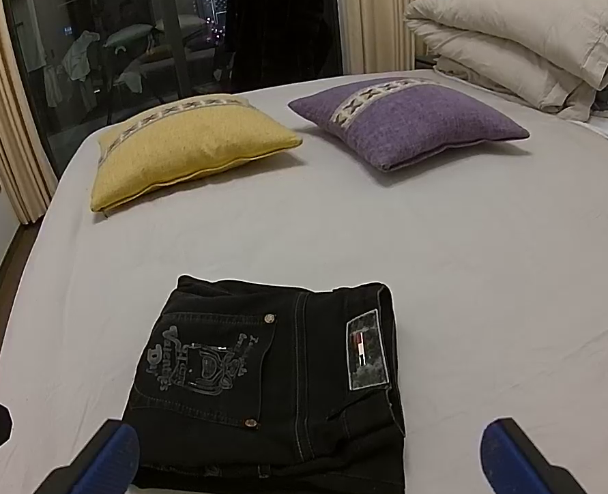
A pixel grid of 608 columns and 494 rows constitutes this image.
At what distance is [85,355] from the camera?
48.3 cm

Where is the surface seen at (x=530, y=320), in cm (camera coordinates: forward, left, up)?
(46.9, -28.4, -8.5)

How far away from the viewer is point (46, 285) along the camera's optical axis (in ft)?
2.014

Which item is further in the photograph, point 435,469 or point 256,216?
point 256,216

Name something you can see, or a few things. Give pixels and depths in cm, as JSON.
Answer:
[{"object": "pants", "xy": [267, 393], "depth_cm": 40.4}]

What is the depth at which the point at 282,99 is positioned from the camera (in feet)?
4.553

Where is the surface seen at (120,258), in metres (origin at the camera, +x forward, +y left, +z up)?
(0.659, 0.306, -0.013)

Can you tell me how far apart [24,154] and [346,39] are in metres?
2.115

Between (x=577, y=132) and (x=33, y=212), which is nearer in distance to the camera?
(x=577, y=132)

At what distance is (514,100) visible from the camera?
1.328 m

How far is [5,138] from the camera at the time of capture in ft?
6.639

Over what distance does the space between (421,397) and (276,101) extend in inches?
47.05

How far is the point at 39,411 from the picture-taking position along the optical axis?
411 mm

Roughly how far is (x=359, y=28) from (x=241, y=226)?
2240mm

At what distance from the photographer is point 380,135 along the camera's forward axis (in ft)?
2.622

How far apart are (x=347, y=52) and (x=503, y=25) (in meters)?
1.414

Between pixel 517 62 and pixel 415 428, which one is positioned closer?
pixel 415 428

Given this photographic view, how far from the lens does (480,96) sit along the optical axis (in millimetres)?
1387
